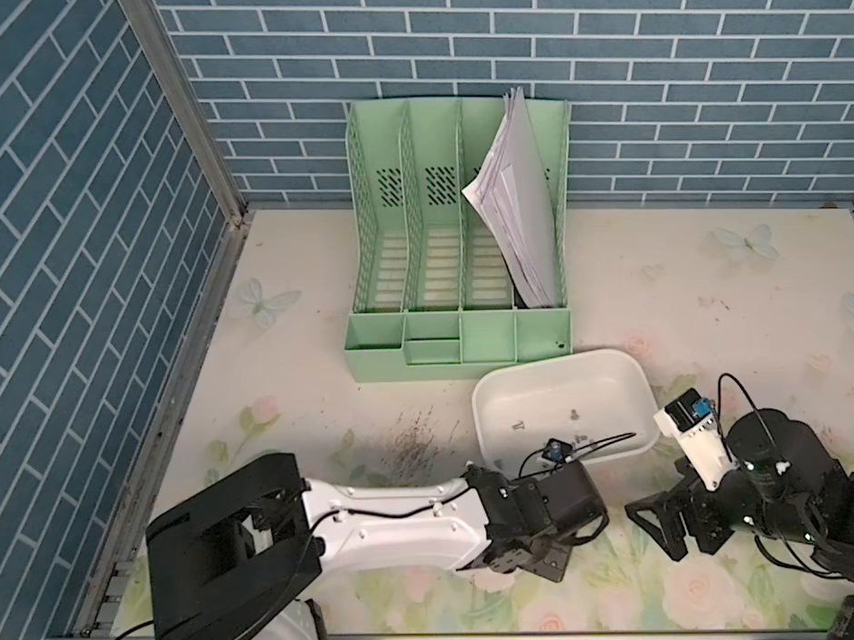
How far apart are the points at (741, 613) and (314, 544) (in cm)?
58.5
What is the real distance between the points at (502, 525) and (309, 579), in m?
0.20
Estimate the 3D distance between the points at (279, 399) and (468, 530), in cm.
53.1
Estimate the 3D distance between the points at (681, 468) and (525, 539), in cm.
23.6
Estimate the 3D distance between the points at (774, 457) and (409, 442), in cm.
54.3
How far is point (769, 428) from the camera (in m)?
0.54
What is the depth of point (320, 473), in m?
0.91
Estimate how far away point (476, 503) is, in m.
0.59
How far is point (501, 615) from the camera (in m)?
0.80
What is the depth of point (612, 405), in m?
0.99
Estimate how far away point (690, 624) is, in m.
0.79
